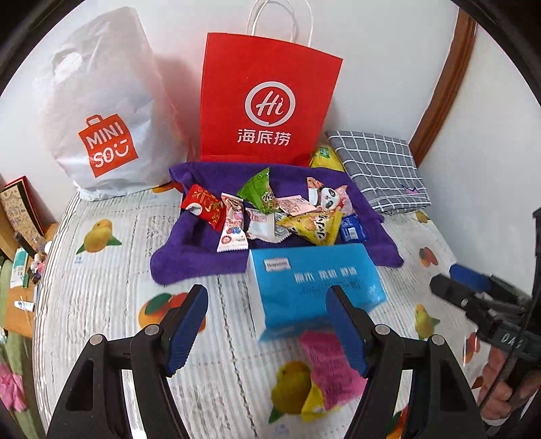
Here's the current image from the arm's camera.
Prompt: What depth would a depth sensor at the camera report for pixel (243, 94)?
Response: Its depth is about 272mm.

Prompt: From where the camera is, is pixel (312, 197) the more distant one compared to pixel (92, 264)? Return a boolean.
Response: True

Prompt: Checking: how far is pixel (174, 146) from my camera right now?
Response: I'd estimate 307mm.

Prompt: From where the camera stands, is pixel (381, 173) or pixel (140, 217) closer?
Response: Should be pixel (140, 217).

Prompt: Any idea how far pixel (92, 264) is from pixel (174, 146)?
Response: About 233mm, straight-line.

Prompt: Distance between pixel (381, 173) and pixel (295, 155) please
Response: Somewhere around 251mm.

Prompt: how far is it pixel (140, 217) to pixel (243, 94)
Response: It comes to 253mm.

